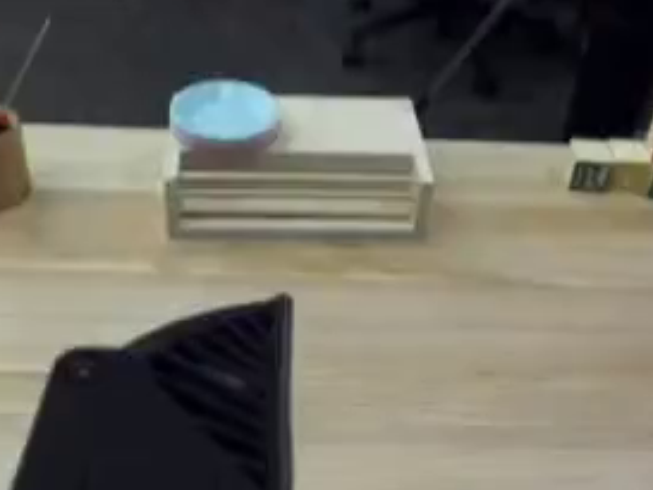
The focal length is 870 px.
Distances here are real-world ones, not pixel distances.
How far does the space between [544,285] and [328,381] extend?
17.8 centimetres

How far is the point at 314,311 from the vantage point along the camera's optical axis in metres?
0.571

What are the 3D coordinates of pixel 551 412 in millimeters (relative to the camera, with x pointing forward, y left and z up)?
(521, -133, -99)

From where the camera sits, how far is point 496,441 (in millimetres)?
502

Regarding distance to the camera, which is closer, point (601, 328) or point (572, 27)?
point (601, 328)

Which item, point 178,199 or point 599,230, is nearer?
point 178,199

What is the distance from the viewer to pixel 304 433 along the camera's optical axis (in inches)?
19.48

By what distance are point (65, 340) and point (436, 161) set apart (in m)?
0.335

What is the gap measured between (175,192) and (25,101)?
1.961 meters

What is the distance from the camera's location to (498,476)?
0.484 m

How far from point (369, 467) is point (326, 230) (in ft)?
0.649

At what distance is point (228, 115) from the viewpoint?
61.7 centimetres

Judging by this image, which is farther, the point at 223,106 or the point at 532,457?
the point at 223,106

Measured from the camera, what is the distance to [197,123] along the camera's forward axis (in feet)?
1.989

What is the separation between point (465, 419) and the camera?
51.1 centimetres

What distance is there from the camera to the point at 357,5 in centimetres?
292.1

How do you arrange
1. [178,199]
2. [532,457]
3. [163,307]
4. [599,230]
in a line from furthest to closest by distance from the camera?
[599,230], [178,199], [163,307], [532,457]

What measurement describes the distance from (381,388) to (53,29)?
2.477 metres

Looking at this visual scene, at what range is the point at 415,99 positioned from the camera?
8.255ft

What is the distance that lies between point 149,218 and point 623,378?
340 millimetres

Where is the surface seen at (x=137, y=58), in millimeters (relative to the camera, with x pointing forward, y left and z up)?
(2608, 571, 563)

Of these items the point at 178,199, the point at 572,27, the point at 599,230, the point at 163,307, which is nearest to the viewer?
the point at 163,307

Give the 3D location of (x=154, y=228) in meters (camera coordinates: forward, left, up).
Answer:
(0.624, 0.124, 0.012)
